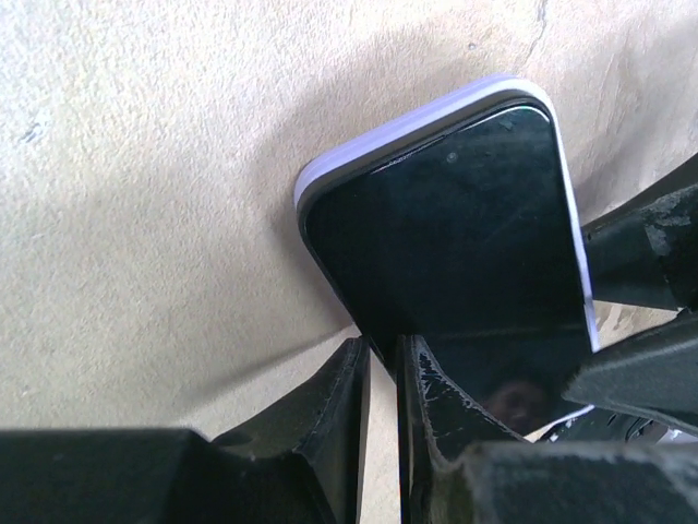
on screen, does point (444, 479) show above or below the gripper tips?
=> below
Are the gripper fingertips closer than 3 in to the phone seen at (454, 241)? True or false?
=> true
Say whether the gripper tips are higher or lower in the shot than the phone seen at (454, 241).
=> lower
